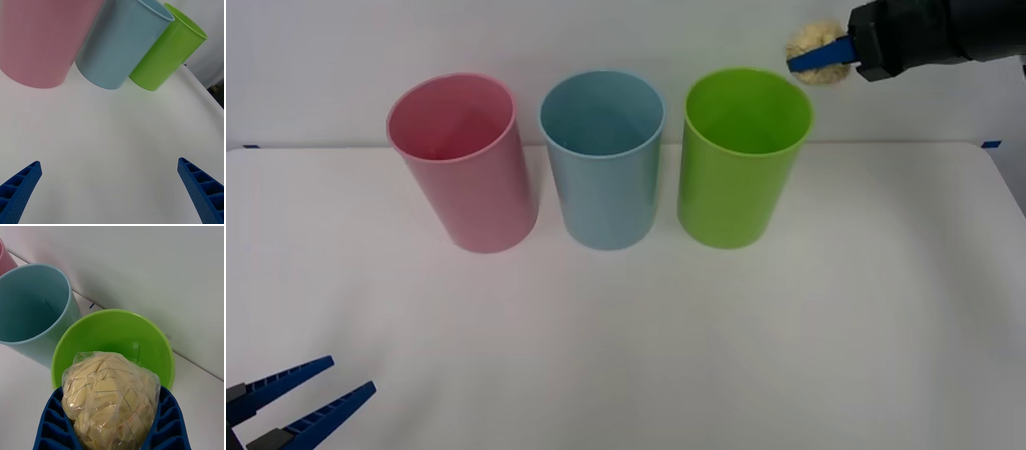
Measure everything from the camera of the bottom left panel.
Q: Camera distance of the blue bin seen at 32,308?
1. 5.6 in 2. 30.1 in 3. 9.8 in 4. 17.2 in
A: 4. 17.2 in
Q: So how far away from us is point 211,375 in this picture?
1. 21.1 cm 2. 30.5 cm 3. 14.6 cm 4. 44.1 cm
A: 4. 44.1 cm
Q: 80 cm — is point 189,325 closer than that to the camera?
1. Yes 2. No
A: 1. Yes
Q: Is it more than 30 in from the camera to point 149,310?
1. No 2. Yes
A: 1. No
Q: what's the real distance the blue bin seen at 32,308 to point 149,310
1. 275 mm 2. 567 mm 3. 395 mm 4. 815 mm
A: 1. 275 mm
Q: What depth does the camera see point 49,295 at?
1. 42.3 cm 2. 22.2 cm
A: 1. 42.3 cm
